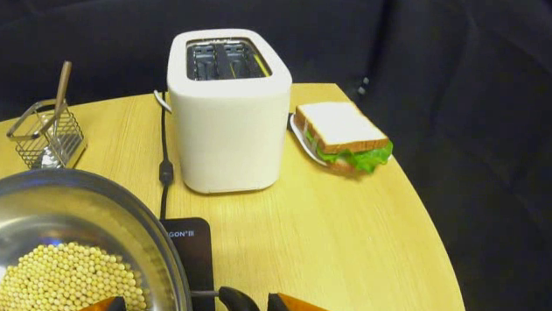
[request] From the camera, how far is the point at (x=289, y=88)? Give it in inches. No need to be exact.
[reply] 10 in
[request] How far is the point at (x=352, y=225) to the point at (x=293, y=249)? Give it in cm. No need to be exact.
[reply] 8 cm
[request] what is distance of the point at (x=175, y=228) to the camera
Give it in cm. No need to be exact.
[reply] 24 cm
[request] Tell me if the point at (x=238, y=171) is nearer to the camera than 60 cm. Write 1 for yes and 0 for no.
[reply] 1
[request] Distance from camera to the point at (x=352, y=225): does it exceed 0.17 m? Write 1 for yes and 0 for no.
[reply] 1
